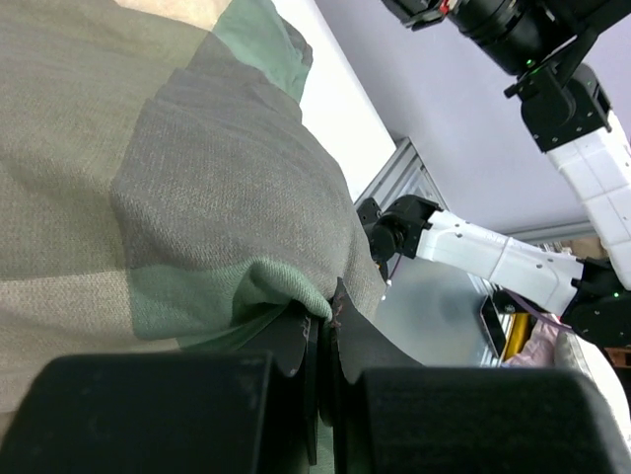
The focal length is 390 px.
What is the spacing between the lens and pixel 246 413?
3.4 cm

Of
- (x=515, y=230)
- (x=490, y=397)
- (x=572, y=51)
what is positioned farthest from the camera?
(x=515, y=230)

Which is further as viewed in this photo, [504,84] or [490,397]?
[504,84]

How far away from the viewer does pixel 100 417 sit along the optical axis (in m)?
0.03

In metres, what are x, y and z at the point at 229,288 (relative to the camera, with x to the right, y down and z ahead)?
(-0.031, 0.017, 0.131)

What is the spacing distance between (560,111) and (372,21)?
475 millimetres

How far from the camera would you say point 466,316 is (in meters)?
0.89

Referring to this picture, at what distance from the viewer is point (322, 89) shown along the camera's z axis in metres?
0.67

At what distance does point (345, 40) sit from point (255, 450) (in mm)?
828

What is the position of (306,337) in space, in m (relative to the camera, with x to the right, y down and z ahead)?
(-0.003, 0.023, 0.091)

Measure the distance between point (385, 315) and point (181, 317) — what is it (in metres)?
0.58

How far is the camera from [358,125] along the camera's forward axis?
72.2cm

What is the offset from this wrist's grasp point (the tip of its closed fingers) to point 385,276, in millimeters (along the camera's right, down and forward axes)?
(116, 50, 551)

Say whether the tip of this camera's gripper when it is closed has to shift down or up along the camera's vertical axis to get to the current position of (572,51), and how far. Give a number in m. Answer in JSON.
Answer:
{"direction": "up", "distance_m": 0.179}

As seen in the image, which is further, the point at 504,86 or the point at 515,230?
the point at 515,230

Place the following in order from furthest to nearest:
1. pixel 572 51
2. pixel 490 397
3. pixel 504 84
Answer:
pixel 504 84, pixel 572 51, pixel 490 397

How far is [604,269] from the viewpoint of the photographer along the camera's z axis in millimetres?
433

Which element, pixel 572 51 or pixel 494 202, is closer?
pixel 572 51

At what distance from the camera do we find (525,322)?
1.02 metres

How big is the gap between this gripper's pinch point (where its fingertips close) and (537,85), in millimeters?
318

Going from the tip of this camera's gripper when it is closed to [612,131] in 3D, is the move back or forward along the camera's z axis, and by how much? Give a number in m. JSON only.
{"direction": "forward", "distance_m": 0.204}

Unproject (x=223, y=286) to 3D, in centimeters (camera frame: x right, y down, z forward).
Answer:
(-3.3, 1.7, 13.1)

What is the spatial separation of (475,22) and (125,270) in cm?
34.9

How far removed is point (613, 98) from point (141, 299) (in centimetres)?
73.6

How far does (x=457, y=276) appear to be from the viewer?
891mm

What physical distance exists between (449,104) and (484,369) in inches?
31.36

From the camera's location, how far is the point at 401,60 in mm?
731
